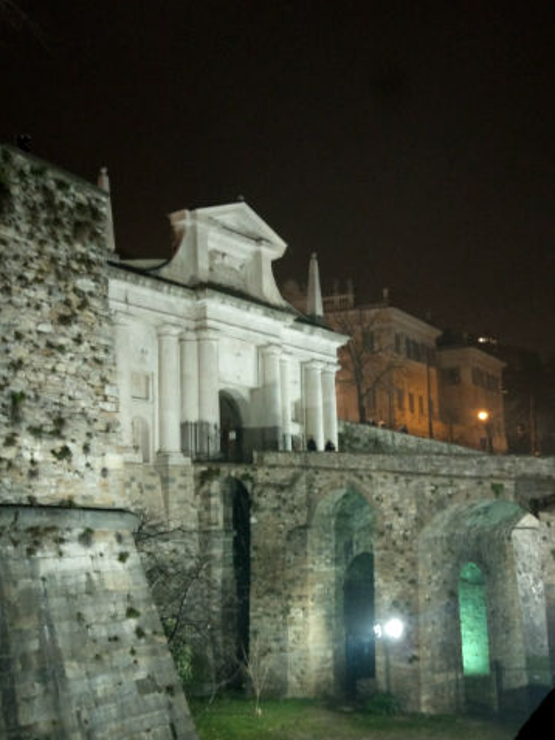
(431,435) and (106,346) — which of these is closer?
(106,346)

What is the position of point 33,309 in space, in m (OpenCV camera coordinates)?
(-3.71, -0.91, 11.97)

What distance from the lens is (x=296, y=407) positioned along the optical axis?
3481 cm

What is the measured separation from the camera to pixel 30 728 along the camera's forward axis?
9910 mm

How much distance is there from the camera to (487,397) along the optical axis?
65.2m

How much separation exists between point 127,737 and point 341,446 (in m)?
26.5

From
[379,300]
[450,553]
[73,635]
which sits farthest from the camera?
[379,300]

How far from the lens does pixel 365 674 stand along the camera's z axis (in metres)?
26.7

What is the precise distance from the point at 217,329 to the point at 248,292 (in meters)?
3.16

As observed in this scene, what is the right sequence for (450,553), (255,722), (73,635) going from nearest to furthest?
(73,635), (255,722), (450,553)

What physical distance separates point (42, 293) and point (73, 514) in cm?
343

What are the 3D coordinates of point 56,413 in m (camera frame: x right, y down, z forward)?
(-3.37, 0.67, 11.85)

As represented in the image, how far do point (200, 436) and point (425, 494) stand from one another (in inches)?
370

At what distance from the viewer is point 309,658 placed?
24023mm

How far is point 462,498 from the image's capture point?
2273cm

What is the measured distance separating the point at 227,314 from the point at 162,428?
5601 mm

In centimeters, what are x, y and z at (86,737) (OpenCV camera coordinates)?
(-266, 509, 1041)

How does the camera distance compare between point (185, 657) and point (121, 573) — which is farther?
point (185, 657)

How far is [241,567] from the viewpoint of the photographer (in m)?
26.7

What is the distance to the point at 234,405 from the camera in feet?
109

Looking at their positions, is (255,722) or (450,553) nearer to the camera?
(255,722)

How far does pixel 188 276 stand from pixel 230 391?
500 centimetres

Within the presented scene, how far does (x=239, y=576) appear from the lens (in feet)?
87.2
